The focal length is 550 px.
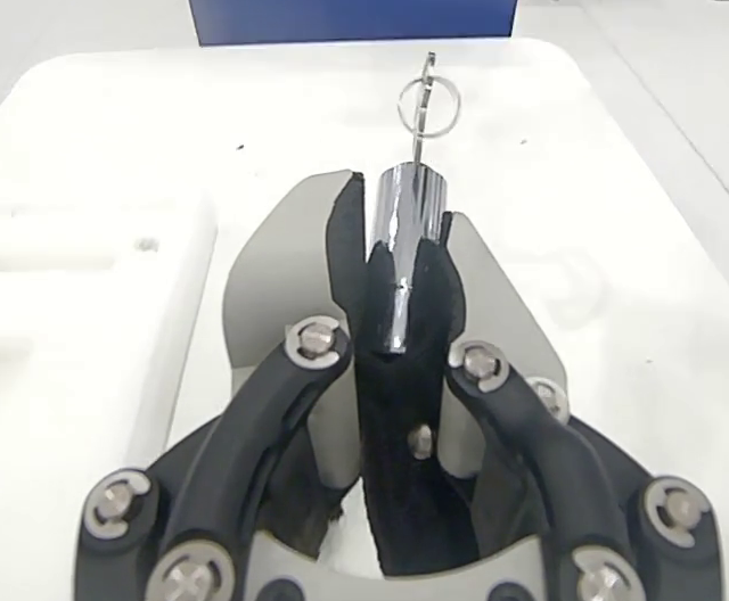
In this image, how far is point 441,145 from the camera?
47.8cm

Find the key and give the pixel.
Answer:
(419,133)

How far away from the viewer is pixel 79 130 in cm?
49.7

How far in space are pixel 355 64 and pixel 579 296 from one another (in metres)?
0.36

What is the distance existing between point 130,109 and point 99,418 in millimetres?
351

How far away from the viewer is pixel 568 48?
1787mm

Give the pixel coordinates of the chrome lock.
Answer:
[403, 199]

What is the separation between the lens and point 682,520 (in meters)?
0.07

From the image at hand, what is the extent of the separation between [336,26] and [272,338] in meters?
0.63

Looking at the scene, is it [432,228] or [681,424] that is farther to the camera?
[681,424]

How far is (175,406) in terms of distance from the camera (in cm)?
32.9

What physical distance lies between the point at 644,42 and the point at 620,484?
220.6 cm

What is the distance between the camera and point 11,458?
0.905 feet

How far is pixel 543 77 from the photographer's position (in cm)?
54.5

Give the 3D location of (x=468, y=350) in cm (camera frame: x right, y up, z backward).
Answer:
(1.7, -0.8, -8.8)

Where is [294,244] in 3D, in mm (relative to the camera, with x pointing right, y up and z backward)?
(-13, 10, -101)

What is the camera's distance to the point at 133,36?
1.83 m

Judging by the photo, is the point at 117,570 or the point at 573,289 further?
the point at 573,289

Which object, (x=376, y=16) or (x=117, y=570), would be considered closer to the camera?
(x=117, y=570)
